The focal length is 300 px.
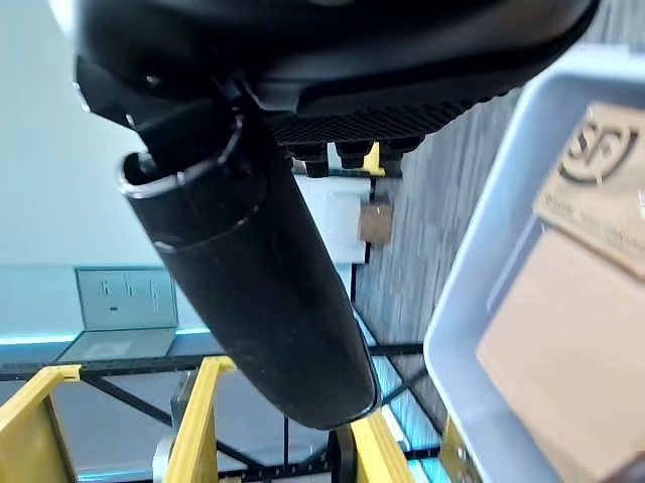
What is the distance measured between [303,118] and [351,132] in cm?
1.5

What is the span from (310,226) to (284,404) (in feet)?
0.17

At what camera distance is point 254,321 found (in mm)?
69

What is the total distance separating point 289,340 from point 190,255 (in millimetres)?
31

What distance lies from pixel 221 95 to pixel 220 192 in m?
0.02

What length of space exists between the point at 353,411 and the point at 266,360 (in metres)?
0.04

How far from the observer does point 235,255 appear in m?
0.06

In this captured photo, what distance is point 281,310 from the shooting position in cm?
6.9

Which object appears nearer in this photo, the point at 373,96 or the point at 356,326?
the point at 373,96

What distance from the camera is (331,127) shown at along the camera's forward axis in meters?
0.07

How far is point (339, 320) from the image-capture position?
0.08 meters

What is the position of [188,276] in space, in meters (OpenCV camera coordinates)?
(-0.027, 0.005, 0.063)

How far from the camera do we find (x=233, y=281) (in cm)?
6.3

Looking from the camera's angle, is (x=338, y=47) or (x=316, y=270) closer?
(x=338, y=47)

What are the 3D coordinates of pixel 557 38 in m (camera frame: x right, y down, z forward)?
(0.038, -0.034, 0.048)

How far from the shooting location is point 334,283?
79 mm

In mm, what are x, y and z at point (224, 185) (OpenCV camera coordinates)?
(-17, -12, 54)

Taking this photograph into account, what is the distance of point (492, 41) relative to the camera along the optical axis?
0.05 metres

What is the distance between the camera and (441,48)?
4.8cm
